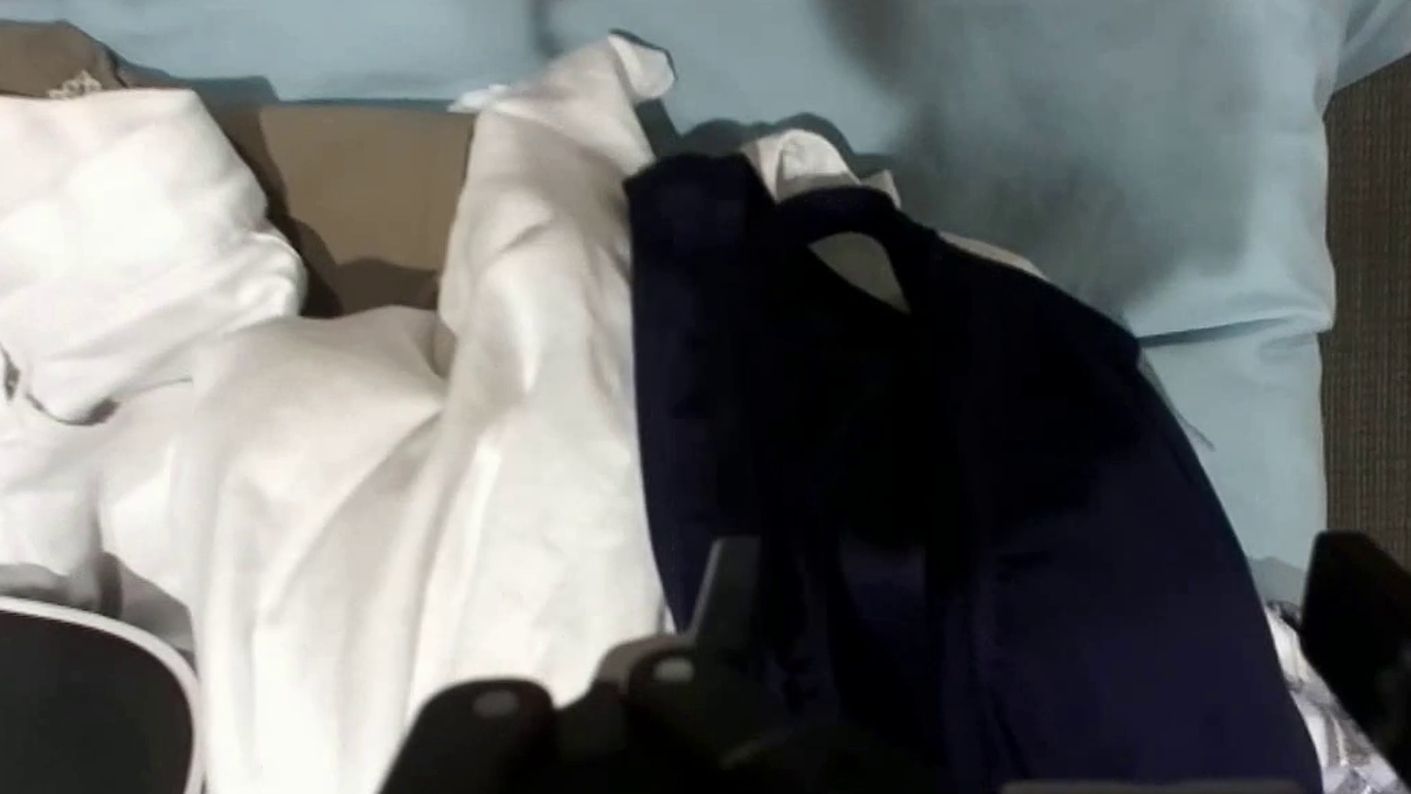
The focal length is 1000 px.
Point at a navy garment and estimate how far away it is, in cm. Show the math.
Location: (1009, 605)
Edge pixels: (644, 478), (1201, 471)
Span in pixels = sqrt((1201 - 644)**2 + (478 - 471)**2) = 557 px
Actual span ~ 15.9 cm
Depth = focal length * actual span / span in pixels = 1000 * 15.9 / 557 = 28.5 cm
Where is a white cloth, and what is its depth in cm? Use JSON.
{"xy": [133, 263], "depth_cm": 29.1}
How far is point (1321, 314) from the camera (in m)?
0.384
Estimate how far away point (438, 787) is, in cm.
9.5
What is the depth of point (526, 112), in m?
0.296
